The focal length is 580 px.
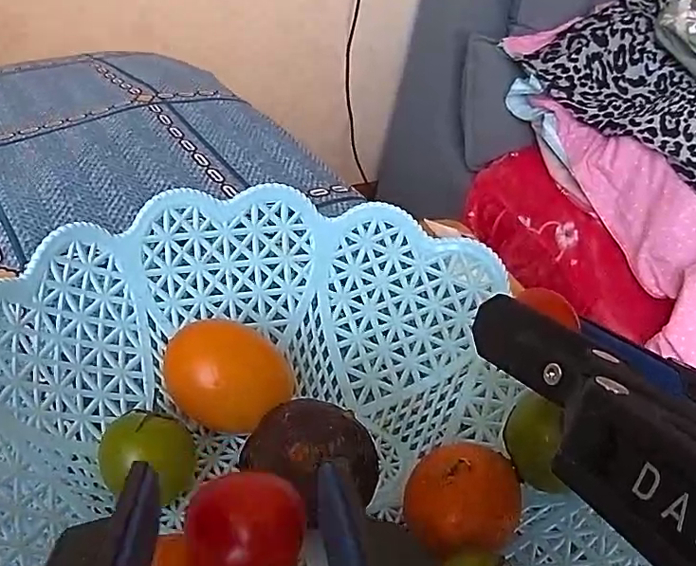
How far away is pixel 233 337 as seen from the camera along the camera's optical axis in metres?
0.182

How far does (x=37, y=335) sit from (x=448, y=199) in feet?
4.496

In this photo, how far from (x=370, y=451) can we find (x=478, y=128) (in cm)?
129.1

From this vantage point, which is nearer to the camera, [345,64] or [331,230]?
[331,230]

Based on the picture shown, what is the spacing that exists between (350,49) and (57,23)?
0.692 m

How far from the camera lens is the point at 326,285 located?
0.225 m

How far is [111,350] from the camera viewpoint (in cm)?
18.0

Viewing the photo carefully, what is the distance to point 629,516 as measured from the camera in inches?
3.00

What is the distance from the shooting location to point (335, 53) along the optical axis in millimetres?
1311

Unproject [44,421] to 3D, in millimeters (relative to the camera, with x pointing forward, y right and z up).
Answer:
(149, -88, -40)

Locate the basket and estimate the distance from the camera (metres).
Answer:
(74, 366), 0.166 metres

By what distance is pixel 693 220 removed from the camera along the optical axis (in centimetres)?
96.9

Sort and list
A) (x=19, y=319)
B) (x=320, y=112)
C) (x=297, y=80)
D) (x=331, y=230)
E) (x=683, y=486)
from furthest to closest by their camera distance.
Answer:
(x=320, y=112)
(x=297, y=80)
(x=331, y=230)
(x=19, y=319)
(x=683, y=486)

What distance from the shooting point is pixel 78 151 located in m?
0.288

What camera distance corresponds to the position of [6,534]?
4.44 inches

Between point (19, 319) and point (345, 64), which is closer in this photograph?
point (19, 319)

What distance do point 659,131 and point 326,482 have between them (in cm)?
118.5

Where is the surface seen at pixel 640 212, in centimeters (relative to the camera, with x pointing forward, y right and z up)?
(109.4, 61.0, 15.1)
